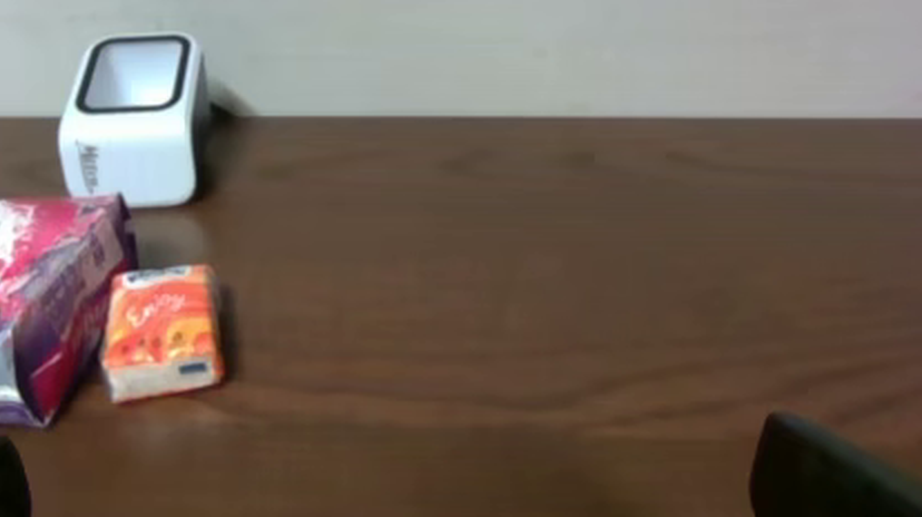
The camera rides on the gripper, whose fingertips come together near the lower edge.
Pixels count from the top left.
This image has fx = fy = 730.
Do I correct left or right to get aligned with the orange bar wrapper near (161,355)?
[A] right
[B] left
[B]
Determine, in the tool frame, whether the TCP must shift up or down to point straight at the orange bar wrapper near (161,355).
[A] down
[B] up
[A]
